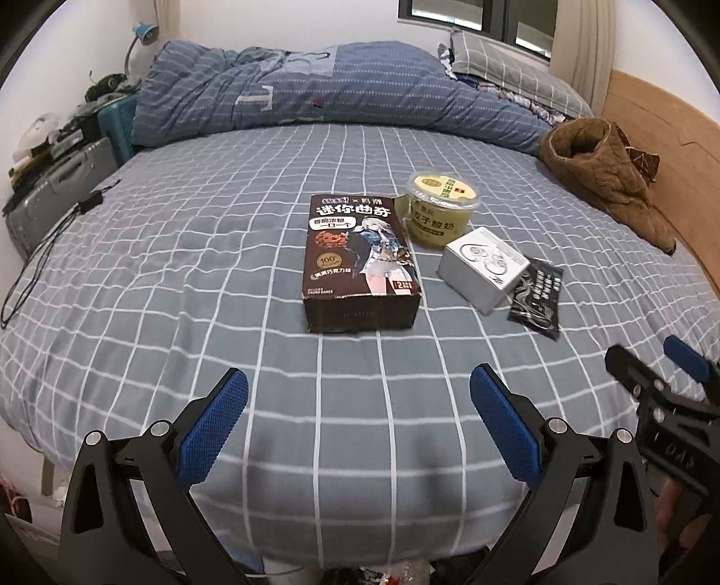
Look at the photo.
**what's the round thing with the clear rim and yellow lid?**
It's a tub of what looks like yogurt, with Chinese text on it.

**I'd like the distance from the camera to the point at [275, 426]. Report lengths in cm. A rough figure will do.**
17

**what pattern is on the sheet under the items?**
It's a grid of white lines on a grey-blue background.

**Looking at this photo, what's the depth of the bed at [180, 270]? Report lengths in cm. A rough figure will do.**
27

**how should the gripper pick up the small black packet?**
Pinch it gently by an edge, since it's thin and looks flexible, and avoid tearing it.

